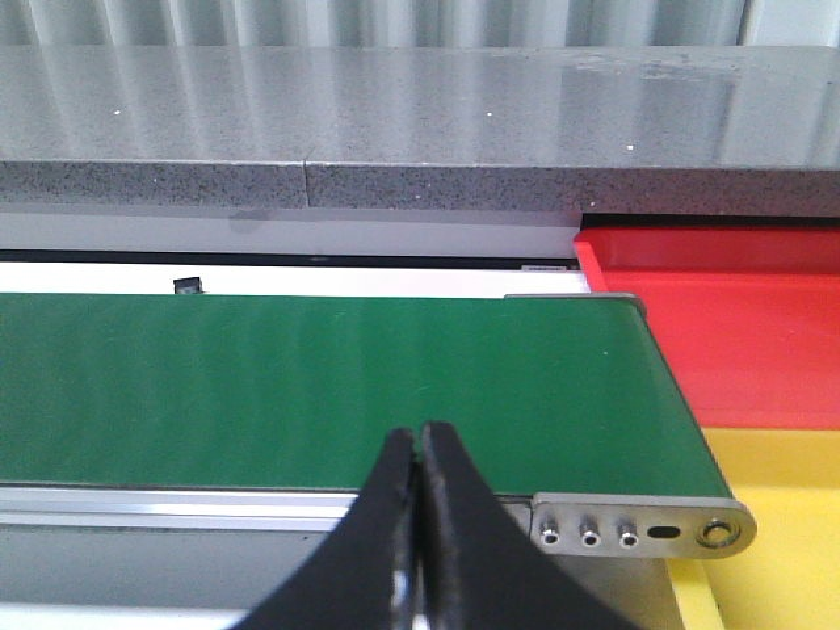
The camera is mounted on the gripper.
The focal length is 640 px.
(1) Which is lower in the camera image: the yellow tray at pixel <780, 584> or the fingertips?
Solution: the yellow tray at pixel <780, 584>
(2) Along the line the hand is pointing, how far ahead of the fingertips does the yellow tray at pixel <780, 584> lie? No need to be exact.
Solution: 12 cm
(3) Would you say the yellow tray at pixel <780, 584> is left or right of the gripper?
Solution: right
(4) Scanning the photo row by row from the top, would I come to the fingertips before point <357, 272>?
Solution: no
